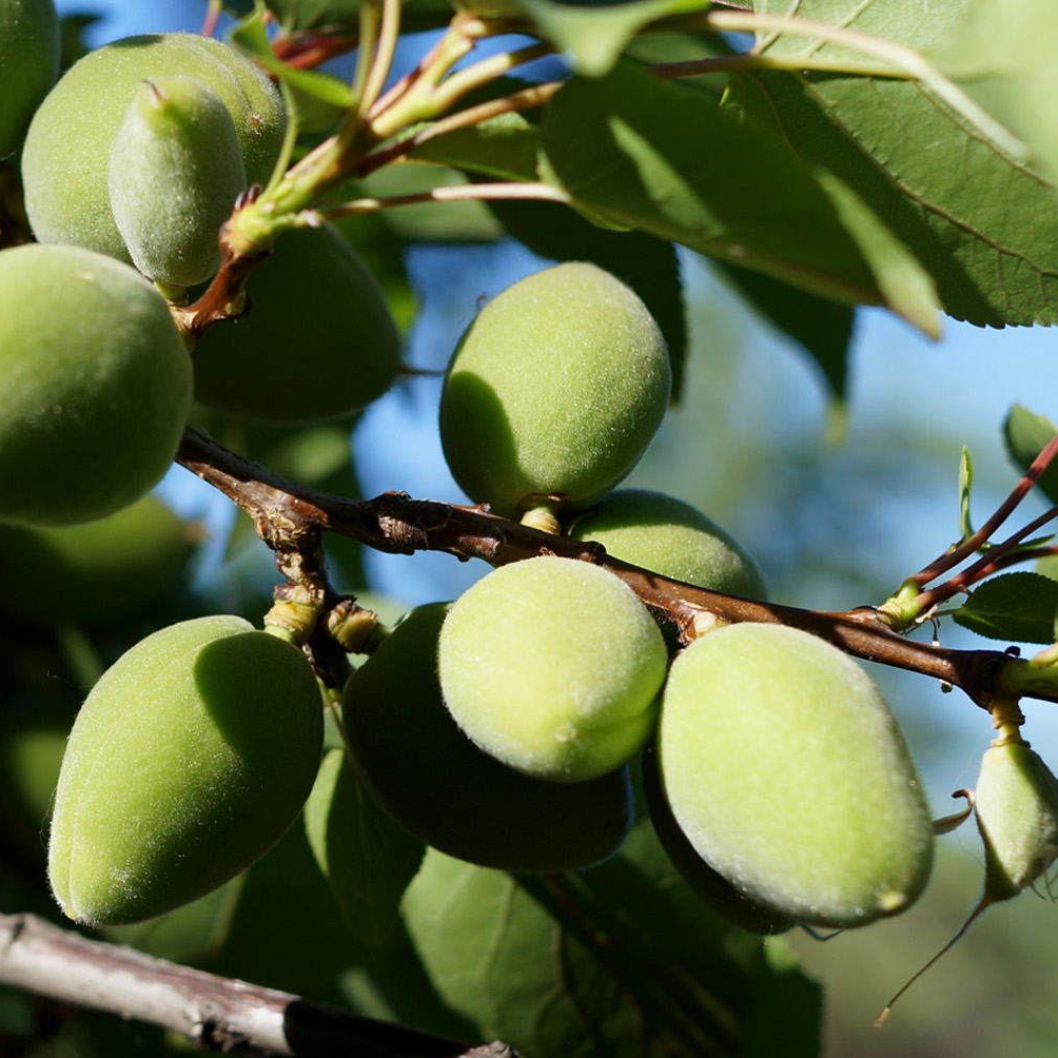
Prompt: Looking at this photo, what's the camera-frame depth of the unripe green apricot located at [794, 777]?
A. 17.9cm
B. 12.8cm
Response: A

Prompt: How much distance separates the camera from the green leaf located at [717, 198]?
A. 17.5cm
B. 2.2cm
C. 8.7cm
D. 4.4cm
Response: A

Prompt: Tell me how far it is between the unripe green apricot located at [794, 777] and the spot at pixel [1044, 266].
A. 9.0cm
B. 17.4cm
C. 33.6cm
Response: A

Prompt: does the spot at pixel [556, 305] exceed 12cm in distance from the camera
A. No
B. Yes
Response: B

